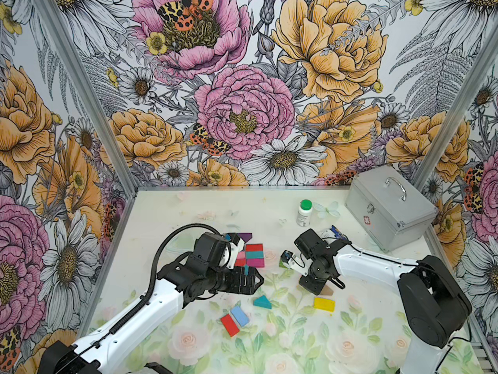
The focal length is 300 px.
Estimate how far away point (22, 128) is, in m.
0.70
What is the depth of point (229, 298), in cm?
93.6
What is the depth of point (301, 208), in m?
1.06
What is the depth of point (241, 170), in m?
1.22
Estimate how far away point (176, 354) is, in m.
0.83
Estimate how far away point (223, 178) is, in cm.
124.8
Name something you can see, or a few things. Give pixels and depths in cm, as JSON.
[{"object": "teal triangular block", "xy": [262, 301], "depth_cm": 91.1}, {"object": "white bottle green cap", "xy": [303, 217], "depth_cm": 107.8}, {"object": "silver metal case", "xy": [376, 198], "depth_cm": 99.5}]
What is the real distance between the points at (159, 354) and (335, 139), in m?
0.91
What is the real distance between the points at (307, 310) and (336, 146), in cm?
61.0
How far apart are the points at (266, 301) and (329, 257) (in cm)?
31.9
